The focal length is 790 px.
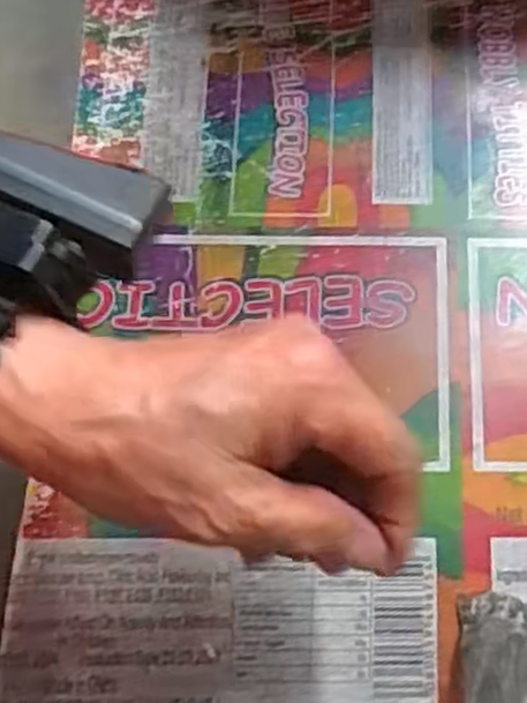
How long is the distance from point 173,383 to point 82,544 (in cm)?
16.4

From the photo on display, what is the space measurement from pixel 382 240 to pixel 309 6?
5.29 inches

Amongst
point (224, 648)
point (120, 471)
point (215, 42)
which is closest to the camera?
point (120, 471)

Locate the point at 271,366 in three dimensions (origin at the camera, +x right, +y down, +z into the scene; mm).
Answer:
(3, 3, 226)

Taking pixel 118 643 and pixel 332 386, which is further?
pixel 118 643

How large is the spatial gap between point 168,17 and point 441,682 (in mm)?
340

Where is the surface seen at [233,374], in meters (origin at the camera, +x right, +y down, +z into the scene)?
(-0.007, 0.005, 0.224)

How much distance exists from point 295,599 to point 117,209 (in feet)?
0.62

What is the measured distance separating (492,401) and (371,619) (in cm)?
10.5

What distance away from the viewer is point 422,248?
1.207 feet

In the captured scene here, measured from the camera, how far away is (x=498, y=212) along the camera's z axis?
36.7cm

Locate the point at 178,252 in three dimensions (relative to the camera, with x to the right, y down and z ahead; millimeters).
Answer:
(-38, -48, 386)

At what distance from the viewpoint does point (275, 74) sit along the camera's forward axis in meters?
0.40

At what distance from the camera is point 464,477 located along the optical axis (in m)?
0.35

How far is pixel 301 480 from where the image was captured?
0.25m

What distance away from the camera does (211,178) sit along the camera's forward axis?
0.39 metres

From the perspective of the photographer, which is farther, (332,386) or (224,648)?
(224,648)

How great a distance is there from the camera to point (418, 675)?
1.107 ft

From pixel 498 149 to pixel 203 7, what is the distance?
0.17 m

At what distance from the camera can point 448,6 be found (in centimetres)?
38.9

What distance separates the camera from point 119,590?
36.0 centimetres

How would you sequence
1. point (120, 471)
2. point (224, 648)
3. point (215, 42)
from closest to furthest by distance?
point (120, 471)
point (224, 648)
point (215, 42)
